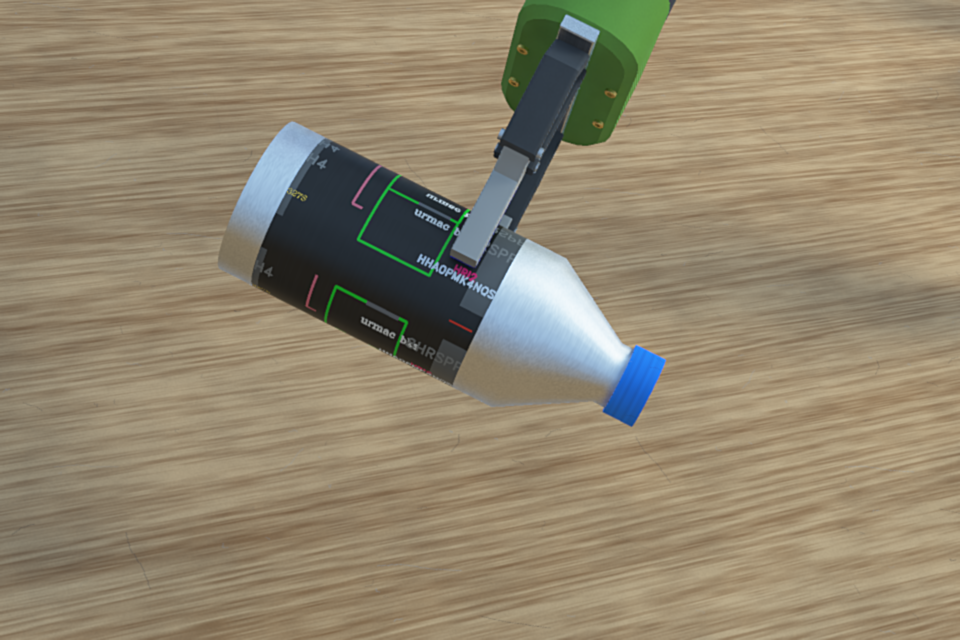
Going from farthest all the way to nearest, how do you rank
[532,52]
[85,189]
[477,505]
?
[85,189] → [477,505] → [532,52]

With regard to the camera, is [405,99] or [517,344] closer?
[517,344]

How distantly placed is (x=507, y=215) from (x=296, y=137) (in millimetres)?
109

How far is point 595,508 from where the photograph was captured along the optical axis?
863 mm

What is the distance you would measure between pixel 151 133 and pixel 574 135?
13.10 inches

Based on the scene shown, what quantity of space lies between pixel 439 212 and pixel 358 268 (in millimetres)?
39

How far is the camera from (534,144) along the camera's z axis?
703 millimetres

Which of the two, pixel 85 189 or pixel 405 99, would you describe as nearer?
pixel 85 189

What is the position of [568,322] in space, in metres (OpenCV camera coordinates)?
(0.034, 0.001, 0.721)

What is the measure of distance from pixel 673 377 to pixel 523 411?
94 millimetres

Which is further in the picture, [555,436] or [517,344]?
[555,436]

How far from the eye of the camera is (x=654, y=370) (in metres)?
0.731

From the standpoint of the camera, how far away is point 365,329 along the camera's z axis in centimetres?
73.0

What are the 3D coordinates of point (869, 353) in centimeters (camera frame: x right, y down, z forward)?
(21.2, 1.8, 101.8)

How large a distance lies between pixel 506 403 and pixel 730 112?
0.538 m

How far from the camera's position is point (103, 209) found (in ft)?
3.229

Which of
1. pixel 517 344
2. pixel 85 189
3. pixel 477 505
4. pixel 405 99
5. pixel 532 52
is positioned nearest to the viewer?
pixel 517 344

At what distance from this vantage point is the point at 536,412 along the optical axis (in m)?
0.914

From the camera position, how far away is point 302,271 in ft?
2.368

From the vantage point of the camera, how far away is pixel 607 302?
1.008 meters

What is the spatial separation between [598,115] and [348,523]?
20.9cm

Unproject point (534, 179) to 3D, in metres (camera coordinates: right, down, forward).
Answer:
(0.023, -0.060, 0.799)

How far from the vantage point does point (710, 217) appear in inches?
43.50
